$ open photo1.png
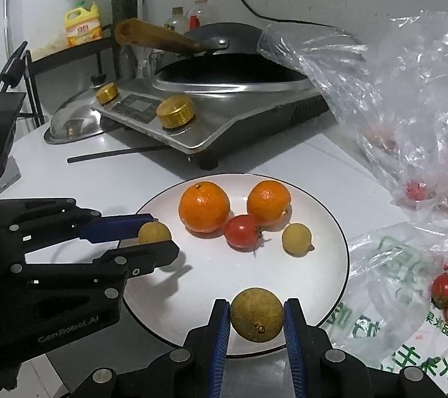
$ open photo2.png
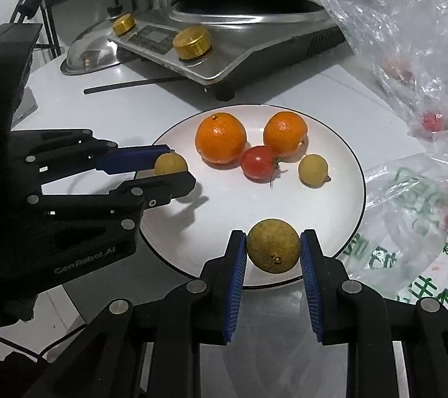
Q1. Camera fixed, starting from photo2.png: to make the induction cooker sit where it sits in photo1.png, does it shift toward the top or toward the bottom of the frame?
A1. toward the bottom

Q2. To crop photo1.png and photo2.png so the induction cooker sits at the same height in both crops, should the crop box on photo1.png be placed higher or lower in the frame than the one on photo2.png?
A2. lower

